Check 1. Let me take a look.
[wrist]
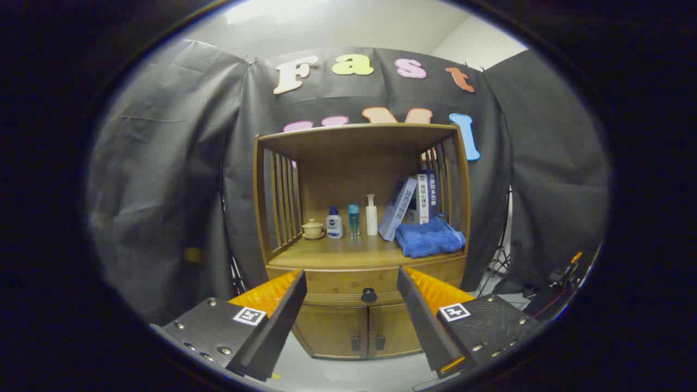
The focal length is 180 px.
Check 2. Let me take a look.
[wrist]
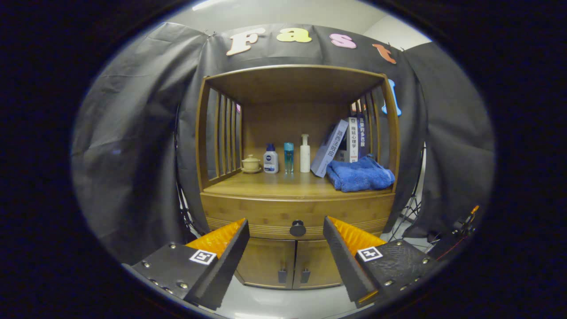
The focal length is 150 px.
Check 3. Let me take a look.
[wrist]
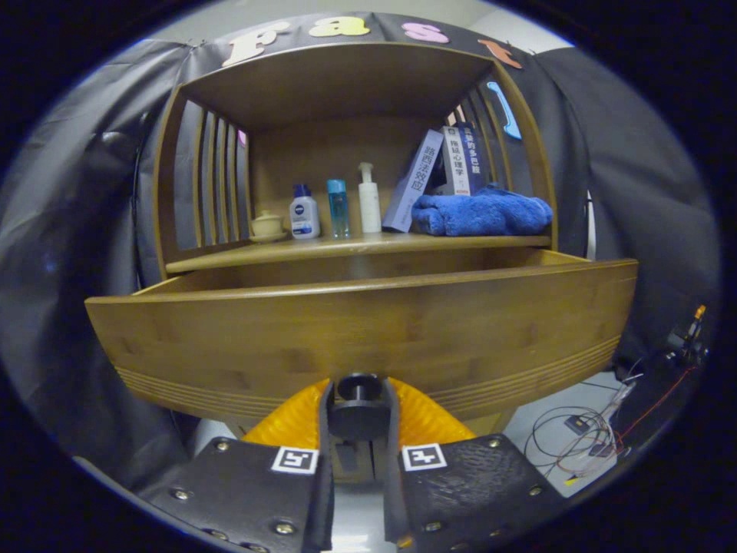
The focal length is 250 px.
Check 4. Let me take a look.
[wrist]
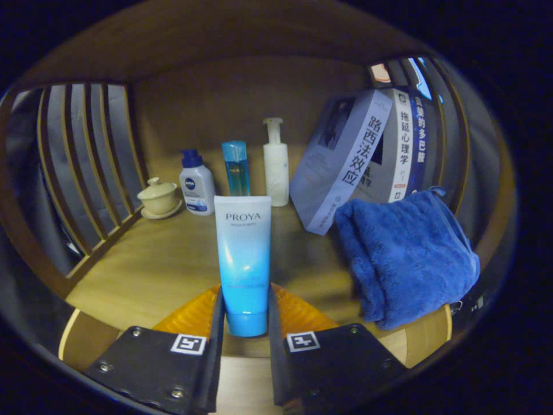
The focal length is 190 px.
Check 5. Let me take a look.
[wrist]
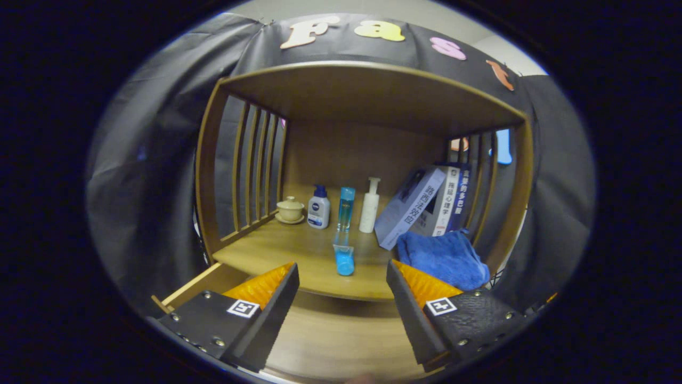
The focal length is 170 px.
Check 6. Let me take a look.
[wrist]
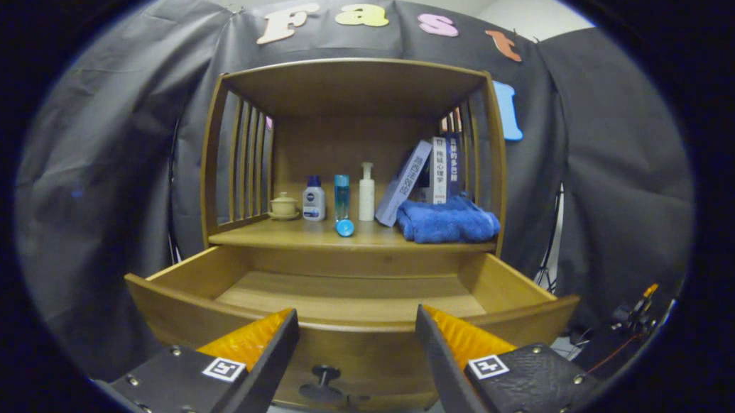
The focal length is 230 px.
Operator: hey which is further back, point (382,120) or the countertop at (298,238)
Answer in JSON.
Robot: {"value": "point (382,120)"}
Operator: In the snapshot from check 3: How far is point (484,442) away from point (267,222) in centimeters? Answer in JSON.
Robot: {"value_cm": 62.9}
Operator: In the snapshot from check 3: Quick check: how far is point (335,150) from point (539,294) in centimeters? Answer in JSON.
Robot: {"value_cm": 69.2}
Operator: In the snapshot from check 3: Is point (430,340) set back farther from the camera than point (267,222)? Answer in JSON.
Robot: {"value": false}
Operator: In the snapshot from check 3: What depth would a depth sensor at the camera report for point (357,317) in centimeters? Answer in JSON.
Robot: {"value_cm": 15.1}
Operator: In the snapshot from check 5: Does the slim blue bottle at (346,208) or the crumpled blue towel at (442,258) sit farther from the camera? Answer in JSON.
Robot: {"value": "slim blue bottle"}
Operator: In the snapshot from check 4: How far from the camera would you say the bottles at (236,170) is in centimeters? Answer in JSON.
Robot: {"value_cm": 31.4}
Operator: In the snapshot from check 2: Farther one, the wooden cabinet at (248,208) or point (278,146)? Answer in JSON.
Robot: {"value": "point (278,146)"}
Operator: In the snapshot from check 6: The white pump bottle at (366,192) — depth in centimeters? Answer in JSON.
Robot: {"value_cm": 66.7}
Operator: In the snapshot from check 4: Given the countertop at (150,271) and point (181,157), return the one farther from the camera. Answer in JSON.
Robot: {"value": "point (181,157)"}
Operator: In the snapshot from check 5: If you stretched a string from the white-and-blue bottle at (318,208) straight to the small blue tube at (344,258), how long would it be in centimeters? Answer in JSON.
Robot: {"value_cm": 22.7}
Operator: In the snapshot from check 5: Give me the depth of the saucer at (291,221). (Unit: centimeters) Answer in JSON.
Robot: {"value_cm": 51.1}
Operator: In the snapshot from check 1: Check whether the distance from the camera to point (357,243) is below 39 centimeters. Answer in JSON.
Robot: {"value": false}
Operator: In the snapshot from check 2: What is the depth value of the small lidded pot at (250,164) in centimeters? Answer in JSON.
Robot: {"value_cm": 66.8}
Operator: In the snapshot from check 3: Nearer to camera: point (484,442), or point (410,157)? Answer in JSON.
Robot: {"value": "point (484,442)"}
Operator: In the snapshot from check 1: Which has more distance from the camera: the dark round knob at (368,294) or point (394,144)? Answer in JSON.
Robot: {"value": "point (394,144)"}
